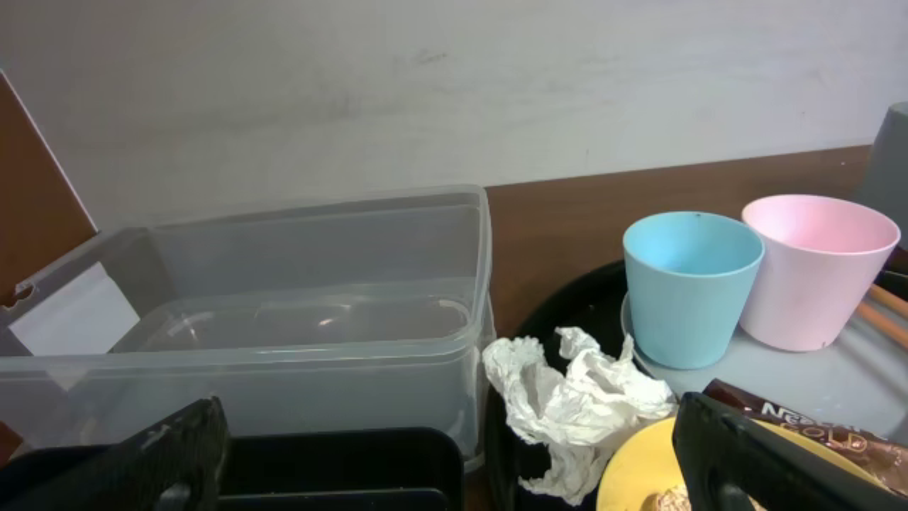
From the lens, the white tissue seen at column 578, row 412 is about 24 centimeters away.
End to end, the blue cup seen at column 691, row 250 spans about 10 centimeters.
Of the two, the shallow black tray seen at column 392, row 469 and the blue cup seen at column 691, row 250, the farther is the blue cup.
